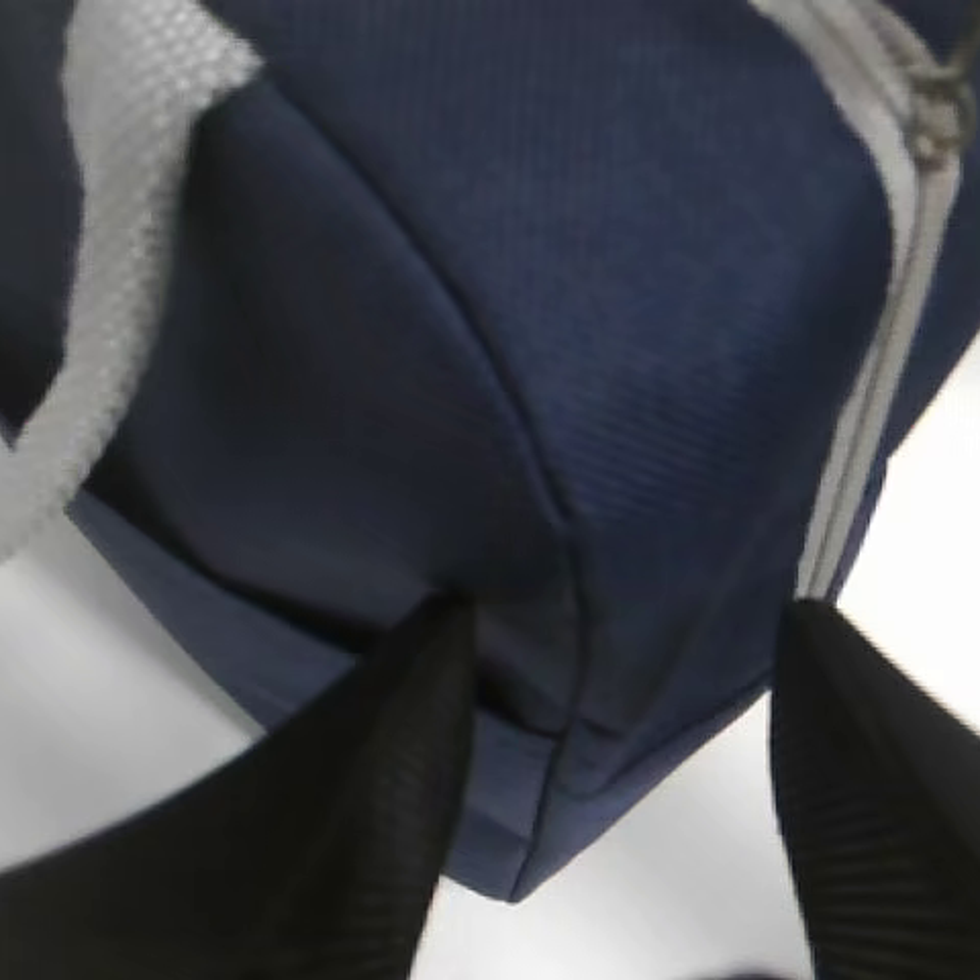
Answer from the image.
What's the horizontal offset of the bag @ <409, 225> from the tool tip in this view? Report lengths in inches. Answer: 0.8 to the left
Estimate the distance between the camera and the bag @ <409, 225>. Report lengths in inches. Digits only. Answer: 3.3
